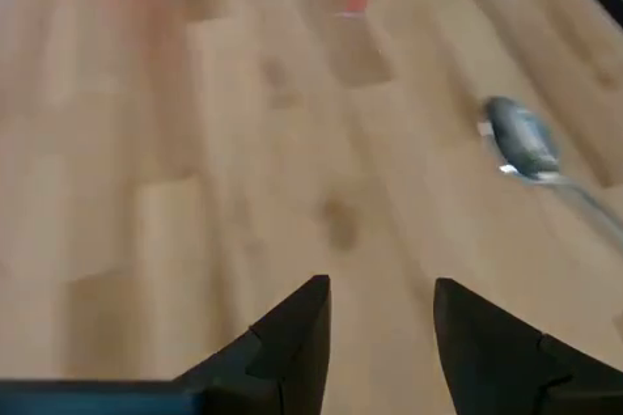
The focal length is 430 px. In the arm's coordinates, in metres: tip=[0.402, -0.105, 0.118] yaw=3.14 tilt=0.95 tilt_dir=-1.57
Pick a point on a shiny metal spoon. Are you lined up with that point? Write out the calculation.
Shiny metal spoon: at (513, 130)
Going straight down, the gripper lands at: (378, 397)
Offset right in the image ≈ 0.093 m
Offset up in the image ≈ 0.161 m
Image right, in the arm's axes = (cos(yaw), sin(yaw)) = (cos(3.14), sin(3.14)) = (-1.000, 0.002)
Image up, in the arm's axes = (-sin(yaw), cos(yaw)) = (-0.002, -1.000)
Move = offset right * image right + offset up * image up = 0.093 * (-1.000, 0.002) + 0.161 * (-0.002, -1.000) = (-0.093, -0.161) m
Goal = tip + move = (0.402, -0.105) + (-0.093, -0.161) = (0.309, -0.266) m
Distance to move = sqrt((-0.093)^2 + (-0.161)^2) = 0.186 m
Lined up (within 0.02 m)? 0.186 >= 0.02, so no
